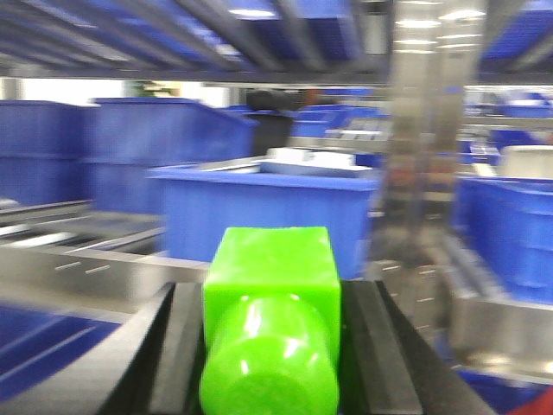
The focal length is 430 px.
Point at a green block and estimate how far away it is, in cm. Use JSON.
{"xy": [271, 286], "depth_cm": 9.5}
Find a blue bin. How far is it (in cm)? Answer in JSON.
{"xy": [259, 216], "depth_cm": 69.7}
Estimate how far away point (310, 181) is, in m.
0.666
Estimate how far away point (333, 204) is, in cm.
67.2
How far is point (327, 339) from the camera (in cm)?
9.4
